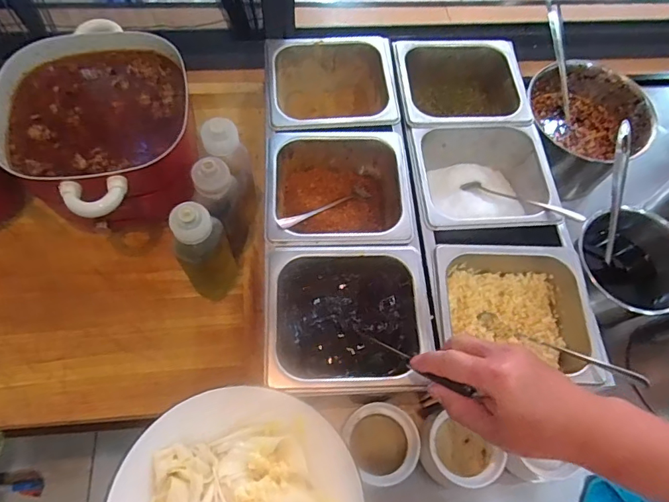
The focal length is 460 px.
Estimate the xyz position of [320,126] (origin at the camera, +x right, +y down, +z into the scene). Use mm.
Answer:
(-18, -162, 606)

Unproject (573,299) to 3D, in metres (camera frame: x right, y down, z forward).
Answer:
(0.274, 0.056, 0.533)

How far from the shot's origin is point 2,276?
2.045 feet

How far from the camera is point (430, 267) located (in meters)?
0.532

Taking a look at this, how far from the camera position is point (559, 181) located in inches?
27.55

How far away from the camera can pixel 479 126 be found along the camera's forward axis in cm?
62.2

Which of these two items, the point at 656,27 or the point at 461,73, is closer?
the point at 461,73

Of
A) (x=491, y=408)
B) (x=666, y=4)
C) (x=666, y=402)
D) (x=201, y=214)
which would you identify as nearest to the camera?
(x=491, y=408)

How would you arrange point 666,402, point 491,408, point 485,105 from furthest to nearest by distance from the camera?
point 485,105 → point 666,402 → point 491,408

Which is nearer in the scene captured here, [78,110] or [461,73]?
[78,110]

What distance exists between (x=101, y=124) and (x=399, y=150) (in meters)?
0.377

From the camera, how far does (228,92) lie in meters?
0.732

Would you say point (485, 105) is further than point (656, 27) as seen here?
No

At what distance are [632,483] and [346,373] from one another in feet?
0.904

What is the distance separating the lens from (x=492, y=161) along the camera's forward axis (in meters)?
0.665

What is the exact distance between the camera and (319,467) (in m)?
0.407

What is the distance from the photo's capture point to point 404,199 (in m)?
0.572

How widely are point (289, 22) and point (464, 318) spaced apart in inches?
20.63

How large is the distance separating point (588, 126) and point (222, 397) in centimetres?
65.5

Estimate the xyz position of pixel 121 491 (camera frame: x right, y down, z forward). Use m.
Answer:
(-0.163, 0.184, 0.355)

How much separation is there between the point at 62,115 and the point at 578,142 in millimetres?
719

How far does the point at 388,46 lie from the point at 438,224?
296 mm

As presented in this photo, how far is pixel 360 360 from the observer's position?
1.710 ft
